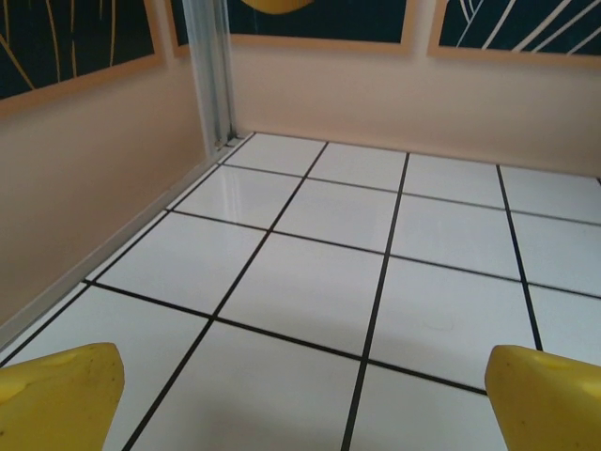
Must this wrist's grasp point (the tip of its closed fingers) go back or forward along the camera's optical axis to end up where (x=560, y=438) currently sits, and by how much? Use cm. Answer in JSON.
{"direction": "back", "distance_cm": 2.5}

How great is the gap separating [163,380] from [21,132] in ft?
0.721

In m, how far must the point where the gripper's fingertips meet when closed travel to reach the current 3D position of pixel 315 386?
0.122

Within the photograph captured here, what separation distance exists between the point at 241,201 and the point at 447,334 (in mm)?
215

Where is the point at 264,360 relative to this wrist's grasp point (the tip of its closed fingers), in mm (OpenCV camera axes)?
(-22, 43, 123)

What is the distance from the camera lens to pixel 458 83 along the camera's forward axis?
42.6 cm

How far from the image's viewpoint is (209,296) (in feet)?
0.845

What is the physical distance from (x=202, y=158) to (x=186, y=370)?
14.20 inches

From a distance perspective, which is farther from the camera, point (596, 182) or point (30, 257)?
point (596, 182)

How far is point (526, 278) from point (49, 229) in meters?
0.377

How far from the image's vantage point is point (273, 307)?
249 millimetres

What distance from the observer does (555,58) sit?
1.263 ft

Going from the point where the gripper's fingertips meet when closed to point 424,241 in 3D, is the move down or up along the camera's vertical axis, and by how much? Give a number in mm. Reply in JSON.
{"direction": "up", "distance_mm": 22}

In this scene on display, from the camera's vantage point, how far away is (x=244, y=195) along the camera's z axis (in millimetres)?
367

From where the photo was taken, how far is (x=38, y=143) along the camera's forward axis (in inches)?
11.51

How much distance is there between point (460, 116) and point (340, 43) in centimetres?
16.9

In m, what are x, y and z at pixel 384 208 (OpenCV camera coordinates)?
(0.080, -0.018, 0.348)

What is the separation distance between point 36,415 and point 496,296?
267 mm

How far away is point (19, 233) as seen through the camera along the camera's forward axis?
28.3 centimetres

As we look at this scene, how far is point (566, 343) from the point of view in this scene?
22.6cm

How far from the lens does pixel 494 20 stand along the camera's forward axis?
1.258 ft

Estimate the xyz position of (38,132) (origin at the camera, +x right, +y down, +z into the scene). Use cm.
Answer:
(-20.6, -7.6, 29.2)

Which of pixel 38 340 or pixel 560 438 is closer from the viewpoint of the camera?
pixel 560 438

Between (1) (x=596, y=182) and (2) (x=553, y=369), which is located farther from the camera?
(1) (x=596, y=182)

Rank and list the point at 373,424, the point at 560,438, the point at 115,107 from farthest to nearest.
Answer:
the point at 115,107 > the point at 373,424 > the point at 560,438

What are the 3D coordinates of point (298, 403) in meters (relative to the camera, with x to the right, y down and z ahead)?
(0.000, 0.093, 0.195)

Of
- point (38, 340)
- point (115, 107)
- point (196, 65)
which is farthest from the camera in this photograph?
point (196, 65)
